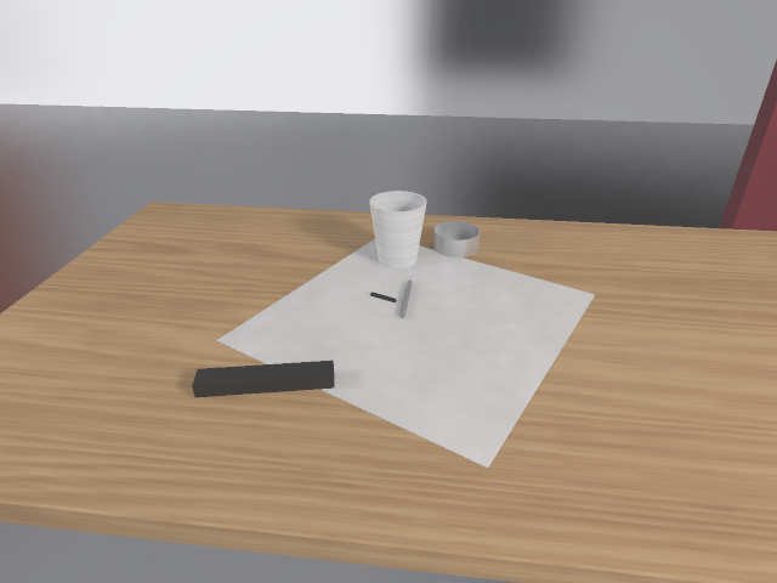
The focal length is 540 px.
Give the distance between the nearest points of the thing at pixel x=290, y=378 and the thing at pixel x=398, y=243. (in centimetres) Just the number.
23.0
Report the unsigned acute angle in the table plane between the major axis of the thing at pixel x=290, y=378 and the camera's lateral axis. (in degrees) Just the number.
6
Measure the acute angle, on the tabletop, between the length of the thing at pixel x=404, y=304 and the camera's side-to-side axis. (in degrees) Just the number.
82
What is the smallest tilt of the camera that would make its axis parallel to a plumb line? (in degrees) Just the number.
59
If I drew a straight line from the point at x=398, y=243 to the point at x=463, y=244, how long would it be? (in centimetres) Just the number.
10.3
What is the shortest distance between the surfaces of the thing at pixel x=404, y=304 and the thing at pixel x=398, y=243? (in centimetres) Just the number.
4.2
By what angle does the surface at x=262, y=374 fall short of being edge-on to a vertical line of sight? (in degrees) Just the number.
89
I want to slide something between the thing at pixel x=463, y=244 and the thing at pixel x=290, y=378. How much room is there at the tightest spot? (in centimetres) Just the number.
29.7
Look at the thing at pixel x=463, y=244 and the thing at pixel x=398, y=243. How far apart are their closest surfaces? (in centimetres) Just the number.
3.1
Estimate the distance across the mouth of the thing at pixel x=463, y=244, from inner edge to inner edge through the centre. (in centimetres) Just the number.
6.5
